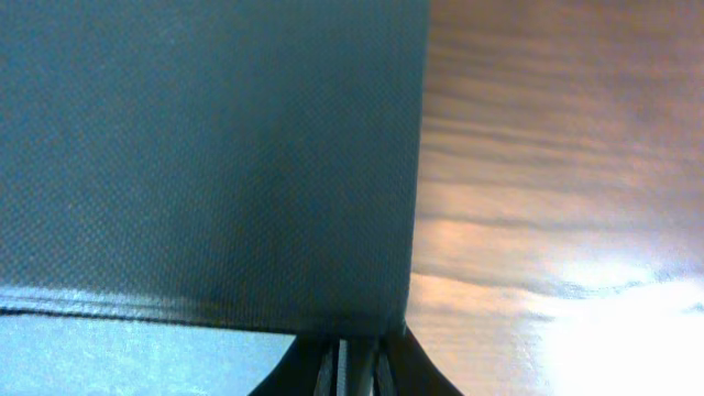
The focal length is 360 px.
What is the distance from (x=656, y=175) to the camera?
0.149m

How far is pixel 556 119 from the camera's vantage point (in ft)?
0.451

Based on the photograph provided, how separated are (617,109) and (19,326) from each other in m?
0.266

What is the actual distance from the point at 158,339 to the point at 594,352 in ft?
0.701

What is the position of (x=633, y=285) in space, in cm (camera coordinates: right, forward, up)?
(13.6, 16.9, -4.3)

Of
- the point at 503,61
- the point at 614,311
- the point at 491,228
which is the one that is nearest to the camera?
the point at 503,61

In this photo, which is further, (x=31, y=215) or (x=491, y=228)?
(x=491, y=228)

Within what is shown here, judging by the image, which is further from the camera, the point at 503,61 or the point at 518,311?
the point at 518,311

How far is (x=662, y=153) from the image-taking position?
0.146m

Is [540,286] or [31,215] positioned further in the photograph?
[540,286]

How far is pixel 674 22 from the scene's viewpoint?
0.420ft

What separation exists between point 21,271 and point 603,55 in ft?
0.623

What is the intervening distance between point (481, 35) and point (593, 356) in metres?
0.172

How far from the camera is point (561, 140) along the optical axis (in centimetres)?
14.1

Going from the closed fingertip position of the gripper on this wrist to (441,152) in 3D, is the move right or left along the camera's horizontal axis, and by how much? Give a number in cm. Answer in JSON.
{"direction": "right", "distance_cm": 3.6}

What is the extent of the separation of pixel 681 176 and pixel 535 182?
0.212ft

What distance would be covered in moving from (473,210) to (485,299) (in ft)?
0.154

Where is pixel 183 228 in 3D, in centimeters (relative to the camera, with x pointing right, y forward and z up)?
(-4.1, 8.8, -0.8)

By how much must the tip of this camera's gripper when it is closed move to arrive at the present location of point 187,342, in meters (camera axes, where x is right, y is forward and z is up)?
(-0.072, 0.064, -0.031)

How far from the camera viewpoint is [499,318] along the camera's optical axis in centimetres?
17.0

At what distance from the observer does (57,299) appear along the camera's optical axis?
0.266 feet

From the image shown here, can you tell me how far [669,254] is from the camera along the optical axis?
16.4cm

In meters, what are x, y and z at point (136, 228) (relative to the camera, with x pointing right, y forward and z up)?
(-0.052, 0.088, -0.008)

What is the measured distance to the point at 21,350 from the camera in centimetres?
15.7

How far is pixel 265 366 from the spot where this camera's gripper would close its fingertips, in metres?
0.088

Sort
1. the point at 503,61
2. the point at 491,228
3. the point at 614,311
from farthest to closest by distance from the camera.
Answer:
the point at 614,311, the point at 491,228, the point at 503,61

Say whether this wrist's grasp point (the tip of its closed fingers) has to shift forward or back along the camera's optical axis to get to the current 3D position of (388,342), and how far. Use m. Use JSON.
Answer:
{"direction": "back", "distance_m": 0.023}
